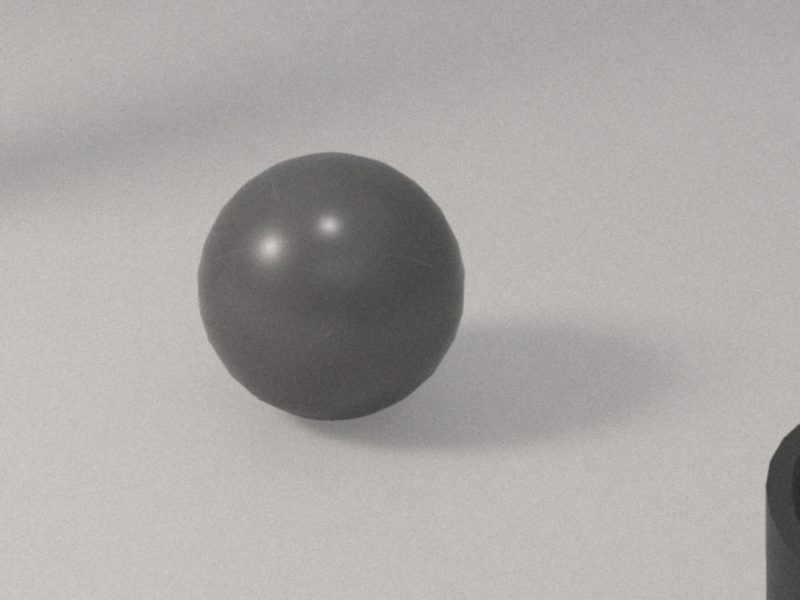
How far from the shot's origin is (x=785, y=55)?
74.8 centimetres

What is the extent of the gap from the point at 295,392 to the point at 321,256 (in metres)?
0.035

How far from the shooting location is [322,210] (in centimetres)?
41.5

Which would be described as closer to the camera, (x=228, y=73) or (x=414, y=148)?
(x=414, y=148)

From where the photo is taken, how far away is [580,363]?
0.482 m

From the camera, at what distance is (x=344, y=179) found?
0.422 m

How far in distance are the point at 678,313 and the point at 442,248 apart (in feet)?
0.366

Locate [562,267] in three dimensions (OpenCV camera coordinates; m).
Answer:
(0.049, -0.010, 0.541)

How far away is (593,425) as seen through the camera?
1.476 feet

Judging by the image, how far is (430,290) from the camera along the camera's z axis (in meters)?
0.421

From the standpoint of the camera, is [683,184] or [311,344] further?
[683,184]

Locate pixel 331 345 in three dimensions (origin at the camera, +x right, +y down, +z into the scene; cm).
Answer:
(-1.6, 1.1, 41.4)

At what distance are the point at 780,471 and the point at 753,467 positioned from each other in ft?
0.708

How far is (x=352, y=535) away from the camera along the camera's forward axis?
0.401 meters

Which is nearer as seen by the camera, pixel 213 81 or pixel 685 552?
pixel 685 552

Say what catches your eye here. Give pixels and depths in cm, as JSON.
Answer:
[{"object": "ball", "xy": [331, 286], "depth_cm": 41.0}]

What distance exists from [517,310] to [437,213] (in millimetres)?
86

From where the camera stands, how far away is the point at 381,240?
415mm
